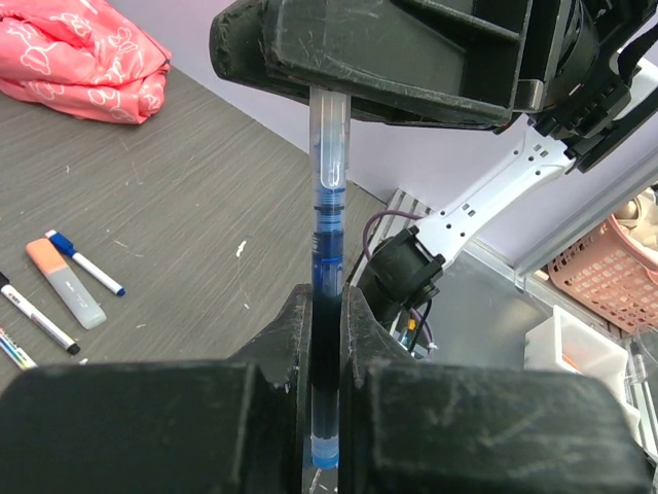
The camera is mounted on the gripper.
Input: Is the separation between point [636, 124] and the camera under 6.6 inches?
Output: no
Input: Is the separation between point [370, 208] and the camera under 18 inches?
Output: no
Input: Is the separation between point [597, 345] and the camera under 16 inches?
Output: no
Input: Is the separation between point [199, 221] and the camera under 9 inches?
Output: no
